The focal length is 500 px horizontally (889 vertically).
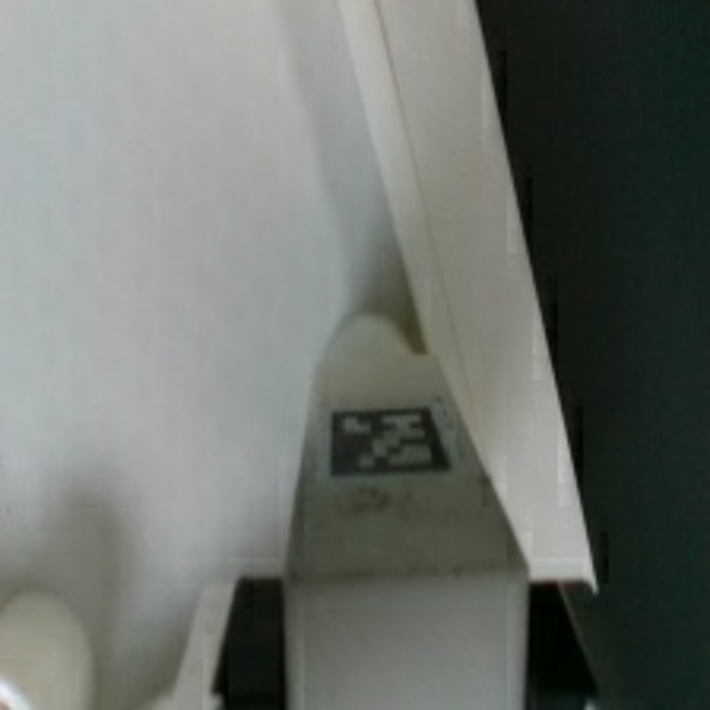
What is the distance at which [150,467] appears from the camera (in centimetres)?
15.1

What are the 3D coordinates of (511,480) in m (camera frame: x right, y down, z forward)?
(0.040, 0.019, 0.132)

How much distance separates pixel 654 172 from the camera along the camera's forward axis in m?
0.150

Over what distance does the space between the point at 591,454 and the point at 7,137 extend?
18.0 centimetres

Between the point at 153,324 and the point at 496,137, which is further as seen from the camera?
the point at 153,324

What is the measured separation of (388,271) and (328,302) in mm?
19

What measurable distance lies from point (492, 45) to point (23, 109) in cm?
13.0

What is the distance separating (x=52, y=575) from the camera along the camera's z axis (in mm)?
153

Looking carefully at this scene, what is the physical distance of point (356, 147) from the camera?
0.143m

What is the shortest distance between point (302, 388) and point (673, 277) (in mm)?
116

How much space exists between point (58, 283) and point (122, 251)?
1.9 cm

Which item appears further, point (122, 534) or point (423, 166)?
point (122, 534)

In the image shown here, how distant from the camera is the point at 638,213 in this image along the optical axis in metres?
0.152

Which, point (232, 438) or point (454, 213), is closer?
point (454, 213)

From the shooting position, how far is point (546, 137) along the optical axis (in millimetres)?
147

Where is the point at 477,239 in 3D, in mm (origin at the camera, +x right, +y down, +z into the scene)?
(29, -15, 122)

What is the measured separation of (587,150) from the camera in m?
0.148

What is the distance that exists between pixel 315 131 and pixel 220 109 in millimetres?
26

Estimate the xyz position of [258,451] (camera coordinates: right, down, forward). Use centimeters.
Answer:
(-3.1, 1.7, 15.2)

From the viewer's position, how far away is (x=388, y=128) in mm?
118

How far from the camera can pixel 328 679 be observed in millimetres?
61
